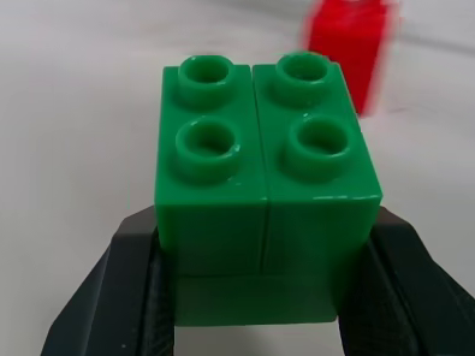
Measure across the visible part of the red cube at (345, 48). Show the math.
True size ≈ 3.0 cm
Edges: (306, 39), (380, 56)
Apparent size = sqrt((380 - 306)^2 + (56 - 39)^2) = 76 px
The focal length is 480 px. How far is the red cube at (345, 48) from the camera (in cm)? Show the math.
Depth = focal length * true size / apparent size = 480 * 3.0 / 76 = 18.9 cm
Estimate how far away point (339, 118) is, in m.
0.08
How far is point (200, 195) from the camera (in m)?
0.07
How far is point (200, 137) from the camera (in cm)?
7.8
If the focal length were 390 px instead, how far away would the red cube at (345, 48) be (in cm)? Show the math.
Depth = focal length * true size / apparent size = 390 * 3.0 / 76 = 15.4 cm
